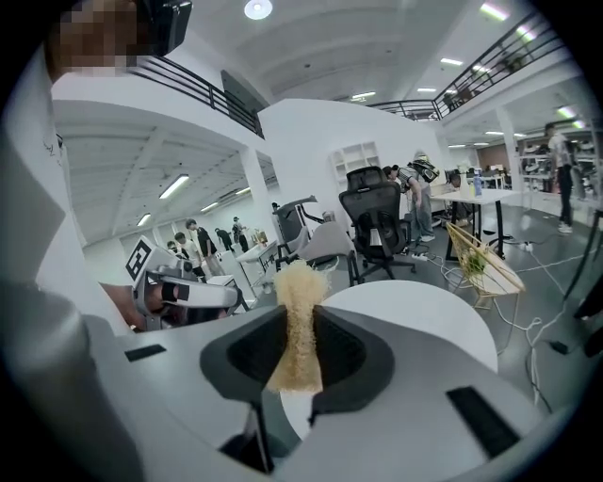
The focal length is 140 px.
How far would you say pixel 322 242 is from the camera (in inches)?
47.12

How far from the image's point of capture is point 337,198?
3.057 metres

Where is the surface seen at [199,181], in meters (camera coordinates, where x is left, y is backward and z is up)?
(3.043, -3.490, 1.684)

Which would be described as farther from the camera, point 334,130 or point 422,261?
point 334,130

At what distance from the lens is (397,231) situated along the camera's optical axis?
3.651 feet

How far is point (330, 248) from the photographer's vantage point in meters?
1.167

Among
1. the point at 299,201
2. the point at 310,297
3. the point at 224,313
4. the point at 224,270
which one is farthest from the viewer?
the point at 224,270

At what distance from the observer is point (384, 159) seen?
8.415 feet

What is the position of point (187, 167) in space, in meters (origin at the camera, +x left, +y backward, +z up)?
(2.575, -2.457, 1.589)

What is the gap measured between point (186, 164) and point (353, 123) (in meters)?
3.711

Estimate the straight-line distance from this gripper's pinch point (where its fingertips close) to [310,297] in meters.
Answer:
0.014

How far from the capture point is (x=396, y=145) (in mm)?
2416

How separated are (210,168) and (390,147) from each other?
171.31 inches

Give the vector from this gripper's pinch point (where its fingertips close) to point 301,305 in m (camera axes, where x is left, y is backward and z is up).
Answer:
(-0.006, 0.002, 0.000)

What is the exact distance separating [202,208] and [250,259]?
4992 mm

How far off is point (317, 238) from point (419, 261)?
1359 millimetres

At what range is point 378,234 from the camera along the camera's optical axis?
3.819 feet

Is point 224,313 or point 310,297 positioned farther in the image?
point 224,313

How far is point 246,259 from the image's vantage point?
218.4cm

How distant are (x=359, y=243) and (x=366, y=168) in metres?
0.718

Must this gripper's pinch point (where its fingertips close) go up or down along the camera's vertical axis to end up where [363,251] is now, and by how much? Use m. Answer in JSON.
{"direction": "down", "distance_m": 0.081}

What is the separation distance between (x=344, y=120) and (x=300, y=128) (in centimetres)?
101.9

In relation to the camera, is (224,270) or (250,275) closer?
(250,275)

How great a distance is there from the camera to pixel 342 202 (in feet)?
4.151

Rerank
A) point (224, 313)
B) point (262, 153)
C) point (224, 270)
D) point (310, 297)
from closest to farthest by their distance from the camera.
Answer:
point (310, 297)
point (224, 313)
point (262, 153)
point (224, 270)

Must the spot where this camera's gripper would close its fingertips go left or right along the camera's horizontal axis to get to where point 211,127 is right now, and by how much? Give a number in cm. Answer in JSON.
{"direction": "left", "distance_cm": 124.8}

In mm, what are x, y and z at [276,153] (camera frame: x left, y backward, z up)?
(640, -3180, 2083)
